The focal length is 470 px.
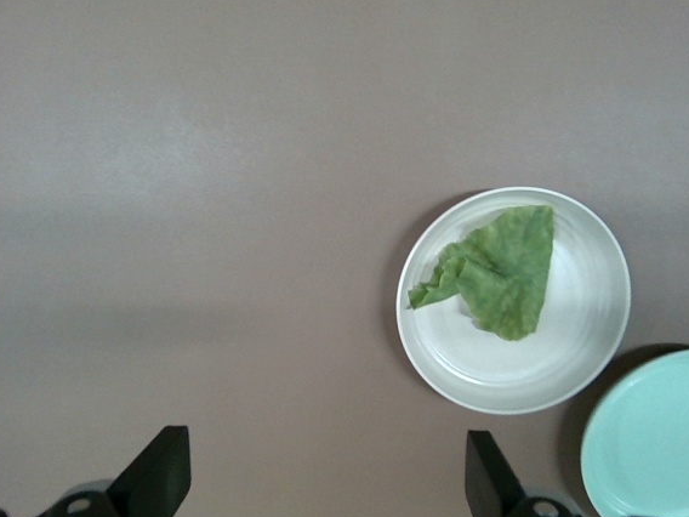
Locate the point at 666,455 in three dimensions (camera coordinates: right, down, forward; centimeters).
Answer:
(30.5, 18.7, 42.7)

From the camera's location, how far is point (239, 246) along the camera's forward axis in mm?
416

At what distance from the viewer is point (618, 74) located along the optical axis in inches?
15.13

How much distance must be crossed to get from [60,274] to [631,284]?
51.0cm

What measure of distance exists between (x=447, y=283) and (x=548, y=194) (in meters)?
0.109

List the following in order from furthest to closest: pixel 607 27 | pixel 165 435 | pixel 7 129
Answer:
1. pixel 7 129
2. pixel 607 27
3. pixel 165 435

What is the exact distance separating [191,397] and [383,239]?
0.760ft

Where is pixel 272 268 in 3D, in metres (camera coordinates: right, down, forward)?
(-0.064, 0.009, 0.418)

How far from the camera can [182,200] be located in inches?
16.16

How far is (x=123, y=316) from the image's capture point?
42.8 centimetres

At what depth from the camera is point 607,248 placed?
384 millimetres

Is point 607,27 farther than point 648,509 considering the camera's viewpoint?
No

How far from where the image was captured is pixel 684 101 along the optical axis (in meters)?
0.385

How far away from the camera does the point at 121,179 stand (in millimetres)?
408

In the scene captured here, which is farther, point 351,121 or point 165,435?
point 351,121

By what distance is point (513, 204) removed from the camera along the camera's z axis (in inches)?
15.26

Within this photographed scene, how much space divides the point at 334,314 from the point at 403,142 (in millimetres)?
161

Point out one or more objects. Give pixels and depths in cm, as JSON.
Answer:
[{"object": "lettuce", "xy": [496, 273], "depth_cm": 39.5}]
